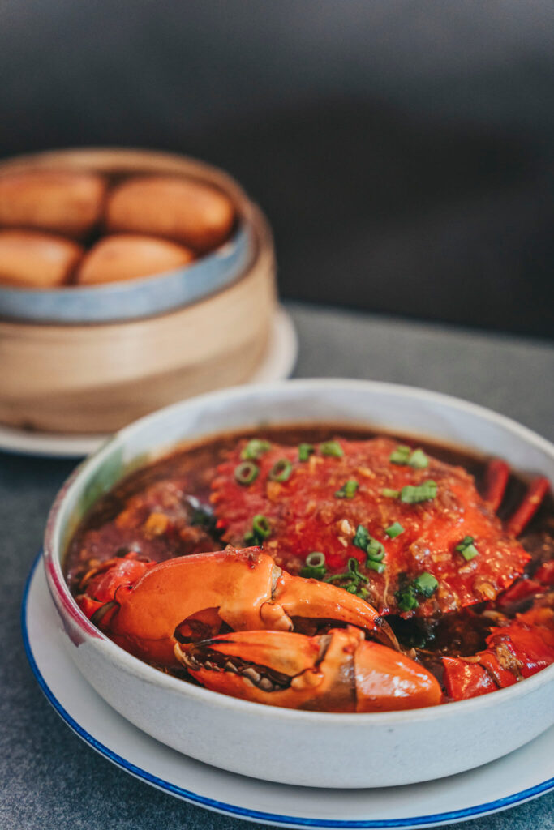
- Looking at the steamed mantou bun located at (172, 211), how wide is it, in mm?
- It measures about 38 millimeters.
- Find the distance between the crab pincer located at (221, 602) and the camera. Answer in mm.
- The crab pincer located at (221, 602) sits about 440 millimeters away.
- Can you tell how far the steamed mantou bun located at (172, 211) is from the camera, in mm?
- I'd say 729 millimeters.
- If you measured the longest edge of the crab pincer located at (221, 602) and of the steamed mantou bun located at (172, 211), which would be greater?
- It'd be the crab pincer.
